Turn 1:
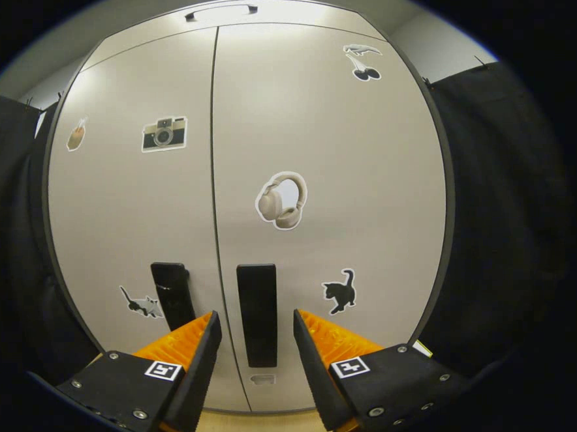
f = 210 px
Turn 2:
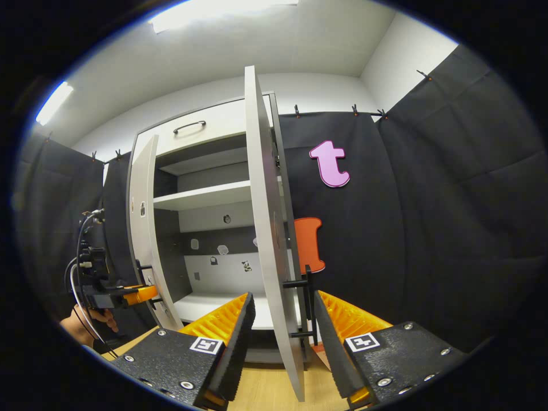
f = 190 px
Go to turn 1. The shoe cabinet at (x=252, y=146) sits 178 millimetres from the camera.
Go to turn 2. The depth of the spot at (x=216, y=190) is 465 millimetres.
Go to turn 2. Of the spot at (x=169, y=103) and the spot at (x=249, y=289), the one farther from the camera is the spot at (x=169, y=103).
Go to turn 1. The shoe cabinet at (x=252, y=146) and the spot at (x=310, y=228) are 100 millimetres apart.
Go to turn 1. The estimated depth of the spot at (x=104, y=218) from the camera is 158 millimetres.
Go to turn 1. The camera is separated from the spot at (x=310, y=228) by 190 millimetres.
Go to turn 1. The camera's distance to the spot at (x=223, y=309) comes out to 192 millimetres.
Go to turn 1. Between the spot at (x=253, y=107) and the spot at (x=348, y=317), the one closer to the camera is the spot at (x=253, y=107).
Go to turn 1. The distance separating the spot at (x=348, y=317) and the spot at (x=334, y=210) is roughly 137 millimetres.
